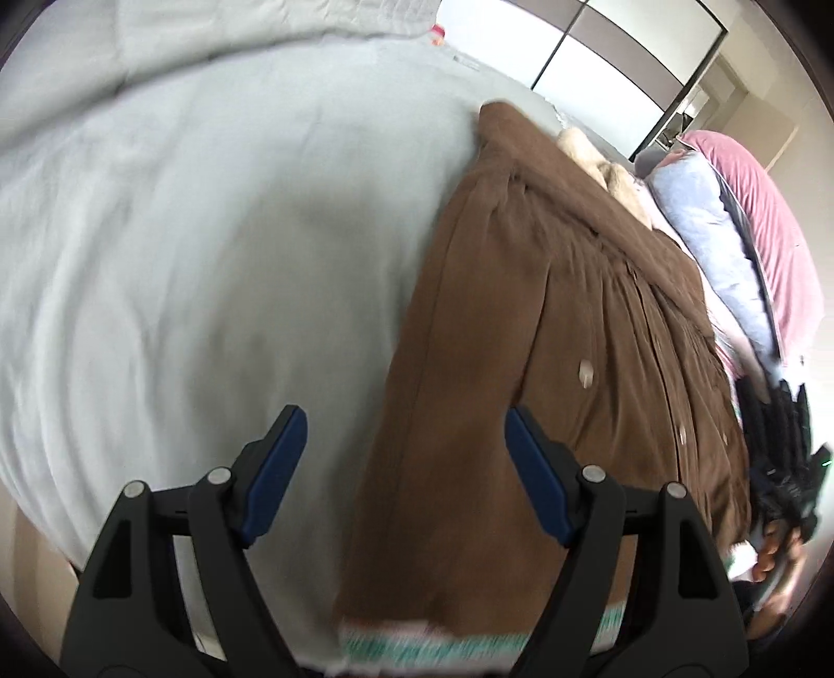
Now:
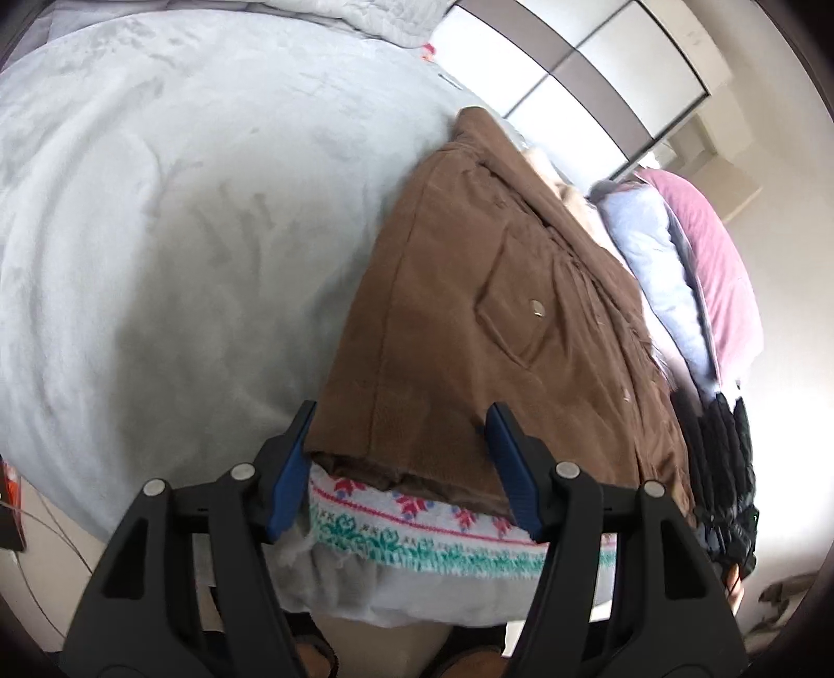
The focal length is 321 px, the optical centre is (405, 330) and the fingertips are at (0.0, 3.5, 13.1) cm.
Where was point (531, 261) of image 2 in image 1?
[580, 303]
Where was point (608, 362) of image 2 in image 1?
[664, 401]
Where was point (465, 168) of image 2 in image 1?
[493, 205]
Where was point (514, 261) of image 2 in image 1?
[560, 323]
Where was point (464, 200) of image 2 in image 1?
[495, 261]
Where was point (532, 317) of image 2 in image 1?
[579, 392]
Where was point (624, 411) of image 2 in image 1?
[677, 458]
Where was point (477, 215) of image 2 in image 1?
[511, 279]
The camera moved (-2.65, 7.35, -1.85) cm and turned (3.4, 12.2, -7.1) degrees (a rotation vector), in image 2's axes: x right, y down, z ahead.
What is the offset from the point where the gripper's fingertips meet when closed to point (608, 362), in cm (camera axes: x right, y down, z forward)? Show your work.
Same point in image 1: (664, 401)
Lens distortion: too large to triangulate
Depth by eye ≈ 25.9 cm
Right of the camera ≈ 19.2 cm
Down from the camera ≈ 3.0 cm
From the fingertips = (right, down, depth) − fingertips = (19.2, 3.0, 25.9) − (0.0, 3.5, 13.1) = (19.2, -0.5, 12.8) cm
Would the fingertips close on that exact spot? no
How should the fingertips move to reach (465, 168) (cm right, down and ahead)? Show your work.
Same point in image 1: (493, 205)
Lens distortion: too large to triangulate
Depth by eye ≈ 28.4 cm
Right of the camera ≈ 5.9 cm
Down from the camera ≈ -16.0 cm
From the fingertips = (right, down, depth) − fingertips = (5.9, -16.0, 28.4) − (0.0, 3.5, 13.1) = (5.9, -19.5, 15.3) cm
Would the fingertips close on that exact spot? no
